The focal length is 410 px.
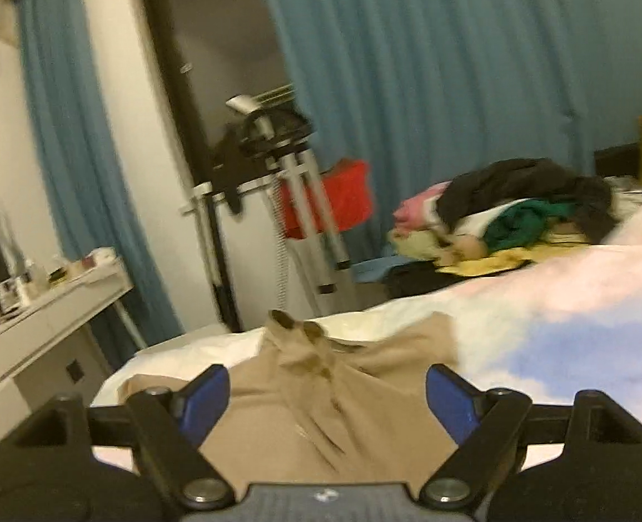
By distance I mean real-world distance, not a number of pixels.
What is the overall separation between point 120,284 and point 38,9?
1.566 metres

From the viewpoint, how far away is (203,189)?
126.4cm

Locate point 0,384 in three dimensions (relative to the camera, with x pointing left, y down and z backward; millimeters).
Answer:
(1029, 381, -979)

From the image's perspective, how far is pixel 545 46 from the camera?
4.299ft

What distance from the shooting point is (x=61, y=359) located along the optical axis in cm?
174.7

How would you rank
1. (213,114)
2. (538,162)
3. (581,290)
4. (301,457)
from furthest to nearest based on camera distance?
(213,114)
(538,162)
(581,290)
(301,457)

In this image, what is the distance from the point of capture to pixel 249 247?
6.104 feet

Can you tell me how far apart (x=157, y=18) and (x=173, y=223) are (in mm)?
1047

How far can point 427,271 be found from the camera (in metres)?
1.287

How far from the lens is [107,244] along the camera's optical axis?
1841 millimetres

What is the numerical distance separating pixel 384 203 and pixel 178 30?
1294mm

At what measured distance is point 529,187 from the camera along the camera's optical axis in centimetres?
113.6

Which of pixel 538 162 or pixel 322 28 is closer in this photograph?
pixel 538 162

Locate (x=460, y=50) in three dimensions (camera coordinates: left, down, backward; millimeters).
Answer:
(-534, -822, -1385)

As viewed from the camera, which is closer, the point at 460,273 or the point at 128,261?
the point at 460,273

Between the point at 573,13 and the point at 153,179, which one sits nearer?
the point at 573,13

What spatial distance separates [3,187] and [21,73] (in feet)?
2.145

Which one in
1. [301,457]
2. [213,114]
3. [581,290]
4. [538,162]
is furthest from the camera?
[213,114]

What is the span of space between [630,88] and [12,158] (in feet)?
9.301

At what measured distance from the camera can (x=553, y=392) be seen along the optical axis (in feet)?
1.154

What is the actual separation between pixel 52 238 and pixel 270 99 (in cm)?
128.5

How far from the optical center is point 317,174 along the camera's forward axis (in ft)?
4.214

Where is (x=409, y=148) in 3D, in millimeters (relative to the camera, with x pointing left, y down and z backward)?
(-344, -442, -1542)
